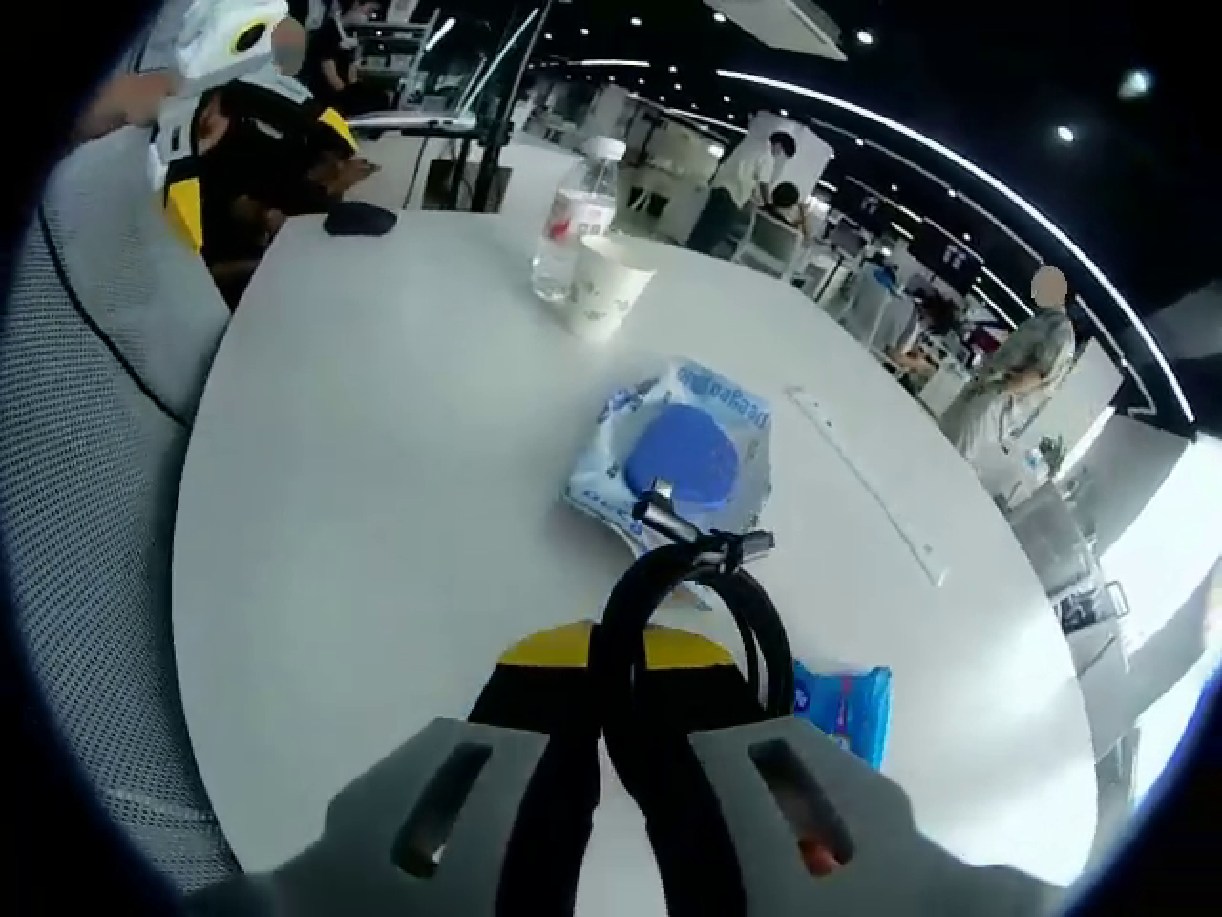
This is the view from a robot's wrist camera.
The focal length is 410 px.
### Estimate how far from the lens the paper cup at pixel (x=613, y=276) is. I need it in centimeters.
approximately 31.0 centimeters

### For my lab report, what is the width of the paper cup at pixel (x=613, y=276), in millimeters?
approximately 56 millimeters

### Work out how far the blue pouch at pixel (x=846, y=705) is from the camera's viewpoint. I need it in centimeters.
approximately 16.0 centimeters

